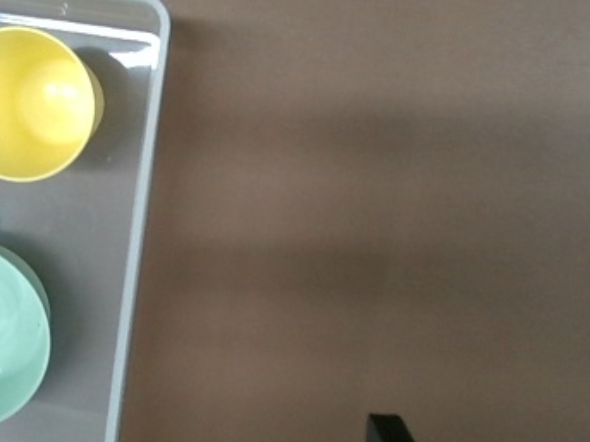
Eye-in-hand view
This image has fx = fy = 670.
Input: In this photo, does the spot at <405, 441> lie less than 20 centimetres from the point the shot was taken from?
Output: yes
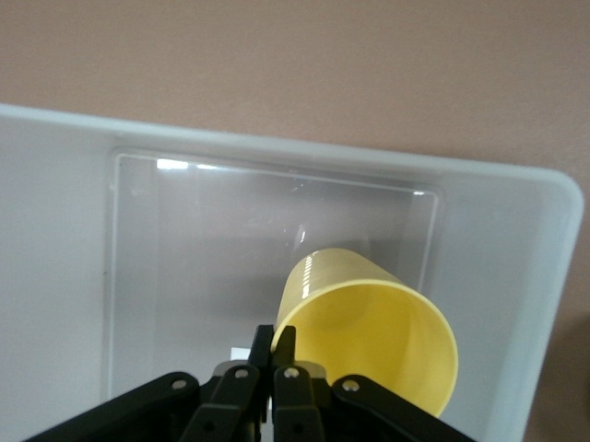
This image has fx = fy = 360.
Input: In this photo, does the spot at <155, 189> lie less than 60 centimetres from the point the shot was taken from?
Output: yes
